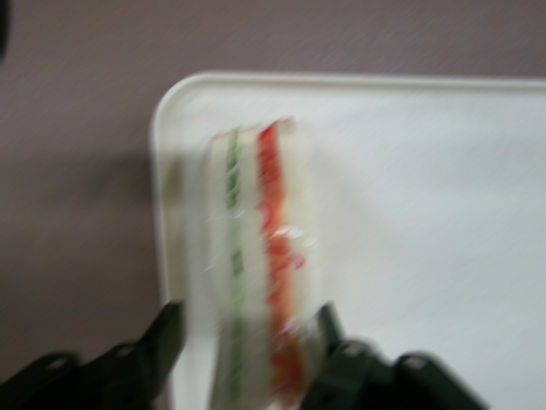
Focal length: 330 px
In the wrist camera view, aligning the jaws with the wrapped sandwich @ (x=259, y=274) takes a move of 6 mm to the right and 30 mm up.
